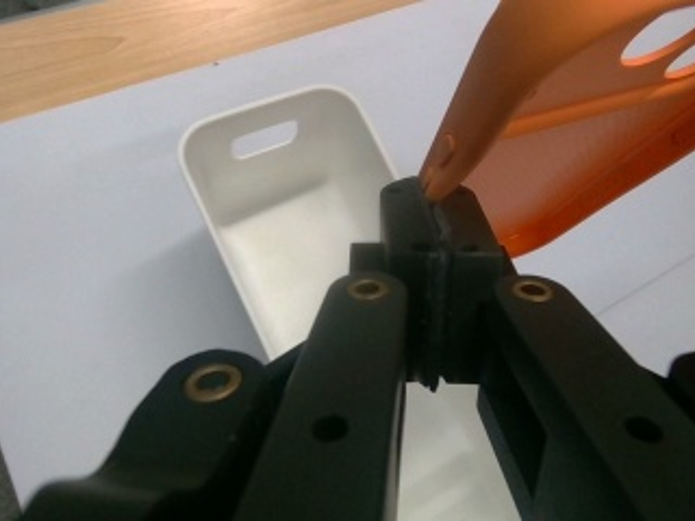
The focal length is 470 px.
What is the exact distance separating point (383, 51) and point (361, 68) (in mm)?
26

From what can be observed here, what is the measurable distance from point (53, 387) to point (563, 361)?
0.301 metres

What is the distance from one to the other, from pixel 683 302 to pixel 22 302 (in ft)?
1.484

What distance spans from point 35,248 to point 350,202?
19.7 centimetres

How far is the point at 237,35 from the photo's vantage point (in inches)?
15.40

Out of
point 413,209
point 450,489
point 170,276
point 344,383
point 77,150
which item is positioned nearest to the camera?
point 344,383

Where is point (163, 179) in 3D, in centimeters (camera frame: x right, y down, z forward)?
(-12.2, -5.5, 32.8)

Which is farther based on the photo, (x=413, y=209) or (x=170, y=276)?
(x=170, y=276)

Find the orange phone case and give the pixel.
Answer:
(624,120)

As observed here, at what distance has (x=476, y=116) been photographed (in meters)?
0.090

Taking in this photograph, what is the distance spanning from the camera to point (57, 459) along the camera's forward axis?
10.70 inches

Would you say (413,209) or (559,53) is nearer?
(559,53)

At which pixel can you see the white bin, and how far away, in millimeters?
[289,205], 329 millimeters

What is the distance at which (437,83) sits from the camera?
376 millimetres

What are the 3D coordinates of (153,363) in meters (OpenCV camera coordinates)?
(-0.115, 0.062, 0.292)

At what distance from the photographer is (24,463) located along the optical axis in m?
0.270

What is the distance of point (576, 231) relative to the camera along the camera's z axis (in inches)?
13.73

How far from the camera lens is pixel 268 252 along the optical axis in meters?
0.317

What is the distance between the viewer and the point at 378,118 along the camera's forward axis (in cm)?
36.0
